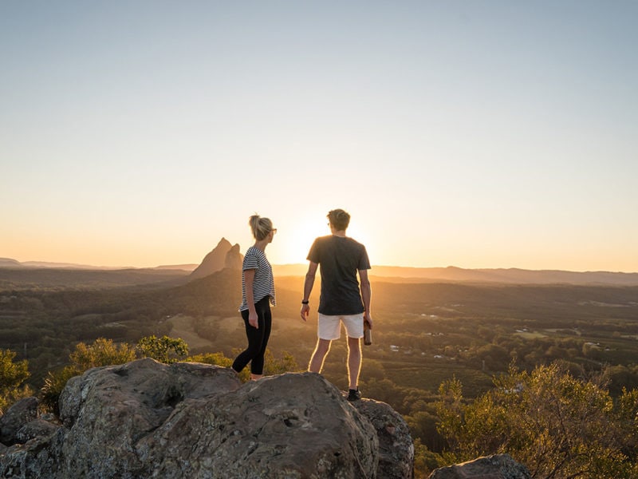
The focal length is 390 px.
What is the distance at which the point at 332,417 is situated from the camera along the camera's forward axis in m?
5.17

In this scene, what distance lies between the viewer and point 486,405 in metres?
26.6

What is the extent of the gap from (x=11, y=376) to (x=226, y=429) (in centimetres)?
4613

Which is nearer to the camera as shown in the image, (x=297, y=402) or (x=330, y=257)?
(x=297, y=402)

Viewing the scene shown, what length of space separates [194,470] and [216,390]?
2.22m

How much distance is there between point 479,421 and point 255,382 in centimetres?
2382

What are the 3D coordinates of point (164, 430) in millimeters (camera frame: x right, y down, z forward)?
(-2154, 2666, 5480)

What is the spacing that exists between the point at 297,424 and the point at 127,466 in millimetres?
2486

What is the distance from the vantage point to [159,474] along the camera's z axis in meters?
5.11

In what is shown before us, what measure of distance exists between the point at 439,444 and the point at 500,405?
39293 mm

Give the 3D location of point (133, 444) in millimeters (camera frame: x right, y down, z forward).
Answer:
(-2621, 2892, 5551)

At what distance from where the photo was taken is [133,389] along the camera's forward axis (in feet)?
22.6

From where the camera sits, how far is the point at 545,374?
90.0 feet

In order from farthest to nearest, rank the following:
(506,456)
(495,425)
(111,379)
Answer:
(495,425) > (506,456) > (111,379)

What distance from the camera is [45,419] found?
1114cm

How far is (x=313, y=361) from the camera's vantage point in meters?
7.55

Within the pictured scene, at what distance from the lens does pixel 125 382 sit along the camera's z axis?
7.06 m

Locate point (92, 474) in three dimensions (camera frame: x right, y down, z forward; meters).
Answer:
(-3.18, 3.31, 5.53)

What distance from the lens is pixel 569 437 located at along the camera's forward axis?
24.3 m

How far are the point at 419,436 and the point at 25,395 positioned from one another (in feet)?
173

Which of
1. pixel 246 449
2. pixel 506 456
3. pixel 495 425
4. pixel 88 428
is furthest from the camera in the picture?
pixel 495 425

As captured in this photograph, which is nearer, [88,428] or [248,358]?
[88,428]

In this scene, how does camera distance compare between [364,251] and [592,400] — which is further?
[592,400]
